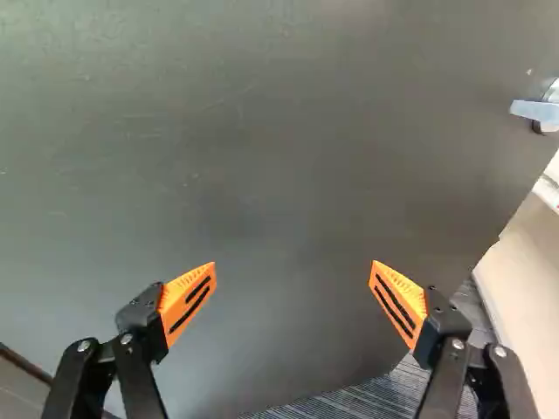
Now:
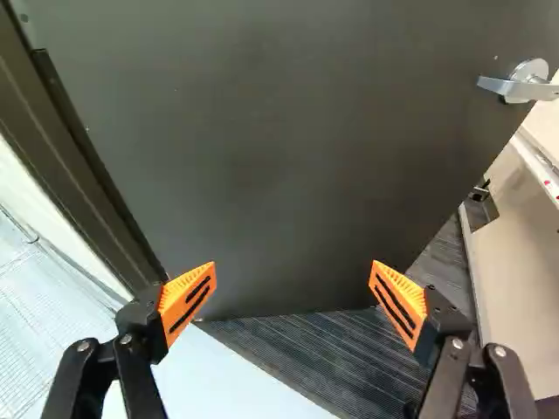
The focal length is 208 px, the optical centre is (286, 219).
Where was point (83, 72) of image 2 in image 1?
out of view
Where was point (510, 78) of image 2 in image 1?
[547, 99]
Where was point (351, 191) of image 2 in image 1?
[341, 269]
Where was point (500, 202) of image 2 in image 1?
hidden
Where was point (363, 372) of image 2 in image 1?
out of view
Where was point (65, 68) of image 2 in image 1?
out of view
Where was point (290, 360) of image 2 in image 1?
out of view
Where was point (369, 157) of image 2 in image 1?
[361, 224]
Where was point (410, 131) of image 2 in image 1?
[417, 183]
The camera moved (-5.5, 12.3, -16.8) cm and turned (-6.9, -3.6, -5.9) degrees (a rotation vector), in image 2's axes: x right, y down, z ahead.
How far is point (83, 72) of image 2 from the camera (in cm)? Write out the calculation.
Match in image 1: out of view, so can't triangulate
Depth: about 26.5 cm
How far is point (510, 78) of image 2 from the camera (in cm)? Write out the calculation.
Match in image 1: (547, 99)
Lens distortion: too large to triangulate
Depth: about 38.7 cm
